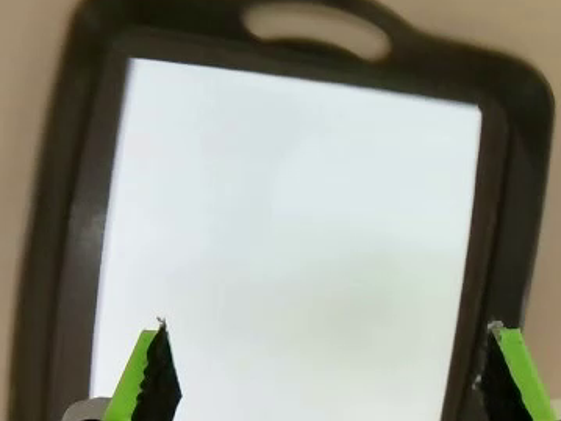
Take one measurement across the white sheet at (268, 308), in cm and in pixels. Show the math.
Actual span ≈ 20.7 cm
Edge pixels: (100, 286), (452, 333)
Span in pixels = √((452 − 100)² + (333 − 286)²) = 355 px
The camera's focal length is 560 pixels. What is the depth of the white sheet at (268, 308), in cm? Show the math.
Distance from the camera = focal length × actual span ÷ span in pixels = 560 × 20.7 ÷ 355 = 32.7 cm
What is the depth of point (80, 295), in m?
0.30
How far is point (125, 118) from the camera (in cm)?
31.4
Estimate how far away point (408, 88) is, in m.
0.33
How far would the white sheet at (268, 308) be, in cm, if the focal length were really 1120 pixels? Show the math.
Distance from the camera = focal length × actual span ÷ span in pixels = 1120 × 20.7 ÷ 355 = 65.3 cm
